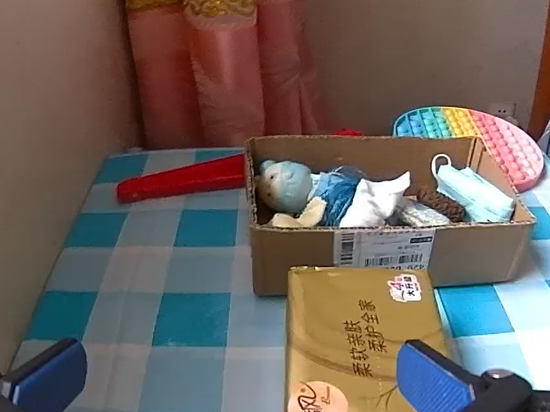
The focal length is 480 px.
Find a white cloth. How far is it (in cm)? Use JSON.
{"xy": [376, 197], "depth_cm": 37.6}
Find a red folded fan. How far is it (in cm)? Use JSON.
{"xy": [180, 181], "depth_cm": 49.0}
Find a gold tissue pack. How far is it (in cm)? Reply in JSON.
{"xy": [350, 351], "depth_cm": 25.0}
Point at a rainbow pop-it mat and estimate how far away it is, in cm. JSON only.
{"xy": [507, 144], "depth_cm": 52.9}
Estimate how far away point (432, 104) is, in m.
1.198
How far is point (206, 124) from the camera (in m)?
0.640
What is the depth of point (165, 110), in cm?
67.6
